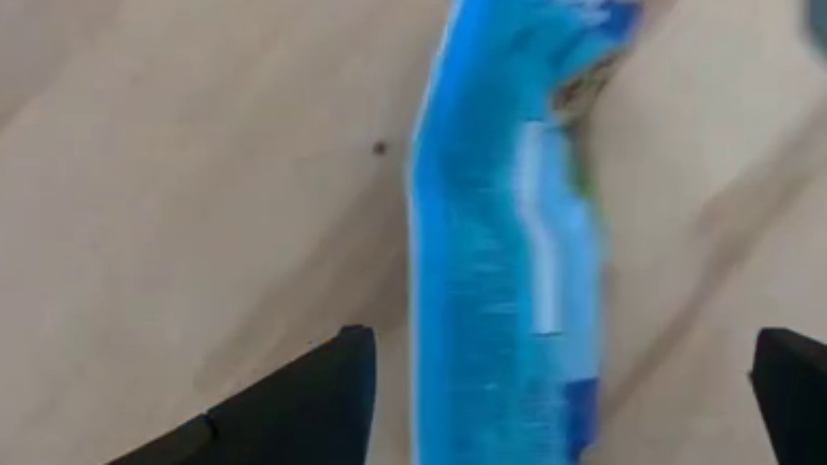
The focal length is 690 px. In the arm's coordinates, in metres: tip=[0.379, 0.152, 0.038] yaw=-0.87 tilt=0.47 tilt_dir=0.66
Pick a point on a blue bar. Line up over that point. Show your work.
Blue bar: at (509, 277)
Where the gripper would land: (554, 347)
Error right in the picture ≈ -0.009 m
Error up in the picture ≈ 0.013 m
Picture right, in the arm's axes = (cos(yaw), sin(yaw)) = (cos(-0.87), sin(-0.87)) = (0.645, -0.764)
Picture up, in the arm's axes = (-sin(yaw), cos(yaw)) = (0.764, 0.645)
Move = error right · picture right + error up · picture up = -0.009 · (0.645, -0.764) + 0.013 · (0.764, 0.645) = (0.004, 0.015) m
Target = tip + move = (0.379, 0.152) + (0.004, 0.015) = (0.383, 0.167) m
Length of the move = √(0.004² + 0.015²) = 0.016 m
Lined up already (within 0.02 m)? 0.016 < 0.02, so yes
